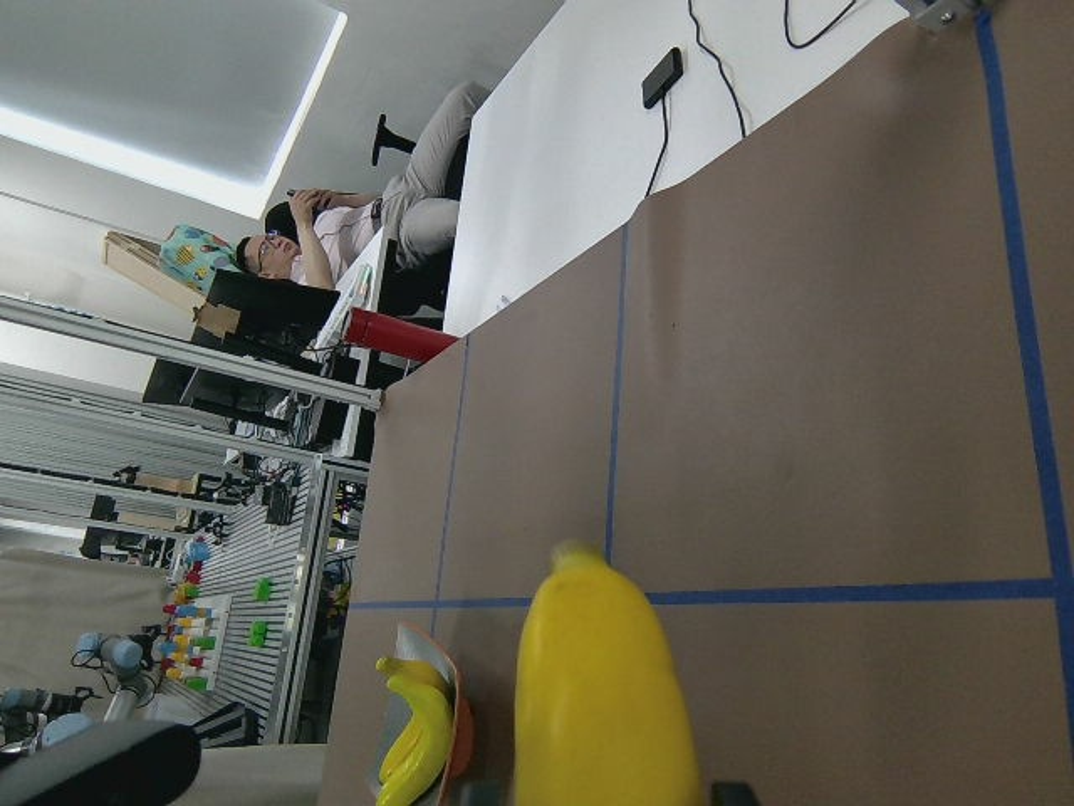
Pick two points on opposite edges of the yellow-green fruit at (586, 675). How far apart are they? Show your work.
True size ≈ 3.0 cm
Opposite edges: (517, 675), (675, 675)
Size in pixels = 675 − 517 = 158 px
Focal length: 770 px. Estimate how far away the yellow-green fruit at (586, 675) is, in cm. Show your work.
Depth = focal length × true size ÷ size in pixels = 770 × 3.0 ÷ 158 = 14.6 cm
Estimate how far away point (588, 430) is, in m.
0.82
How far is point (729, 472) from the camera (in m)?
0.62
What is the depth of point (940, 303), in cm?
48.6
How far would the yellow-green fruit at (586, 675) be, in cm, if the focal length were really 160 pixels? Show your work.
Depth = focal length × true size ÷ size in pixels = 160 × 3.0 ÷ 158 = 3.0 cm
